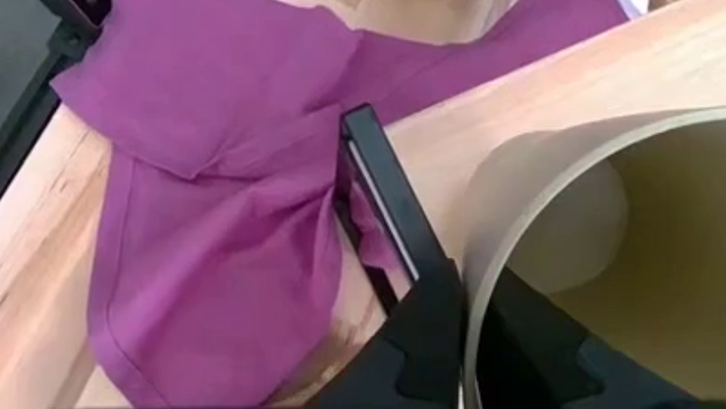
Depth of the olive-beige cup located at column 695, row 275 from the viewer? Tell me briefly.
Depth: 14.3 cm.
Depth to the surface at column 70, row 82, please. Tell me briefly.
Roughly 36.9 cm from the viewpoint.
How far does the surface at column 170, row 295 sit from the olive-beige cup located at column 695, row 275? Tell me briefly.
Around 27.5 cm.
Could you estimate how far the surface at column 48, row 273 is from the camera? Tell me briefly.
35.7 cm.
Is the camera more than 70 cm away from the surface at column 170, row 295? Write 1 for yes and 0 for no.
0
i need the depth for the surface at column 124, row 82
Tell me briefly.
I'd estimate 36.8 cm.
